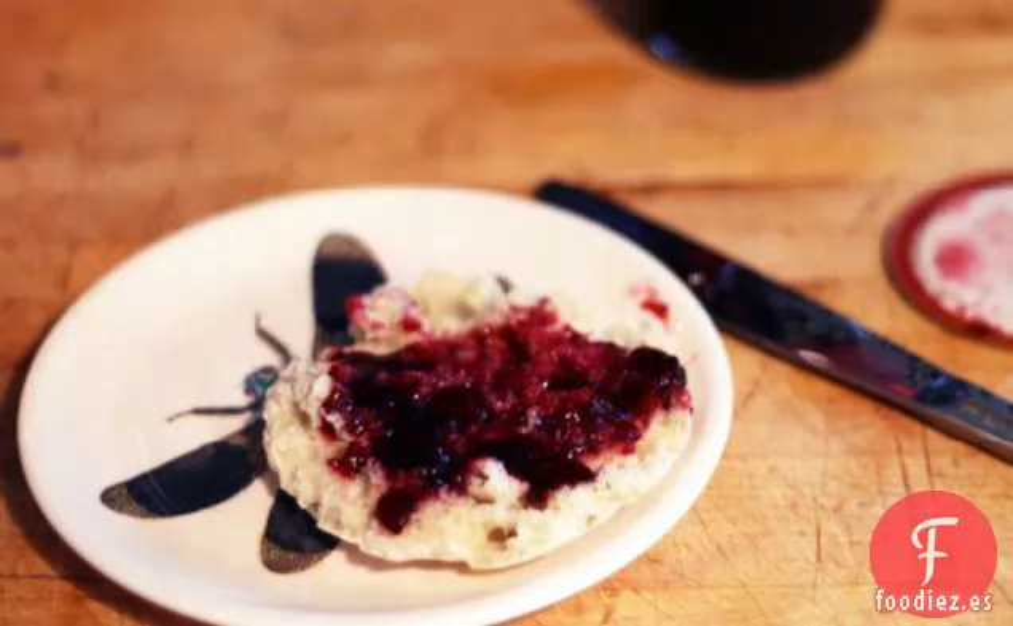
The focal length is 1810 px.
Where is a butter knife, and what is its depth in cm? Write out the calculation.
Position in the image: (803, 328)
Opposite edges: (540, 185), (1009, 438)
Size in pixels = √((1009 − 540)² + (438 − 185)²) = 533 px
Real size ≈ 12.6 cm
Distance from the camera = focal length × real size ÷ size in pixels = 1810 × 12.6 ÷ 533 = 42.8 cm
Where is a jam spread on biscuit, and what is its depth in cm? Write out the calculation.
Position in the image: (492, 408)
Opposite edges: (324, 430), (684, 379)
Size in pixels = √((684 − 324)² + (430 − 379)²) = 364 px
Real size ≈ 7.8 cm
Distance from the camera = focal length × real size ÷ size in pixels = 1810 × 7.8 ÷ 364 = 38.8 cm
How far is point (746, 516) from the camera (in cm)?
39.7
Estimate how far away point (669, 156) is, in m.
0.499
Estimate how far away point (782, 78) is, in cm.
52.4
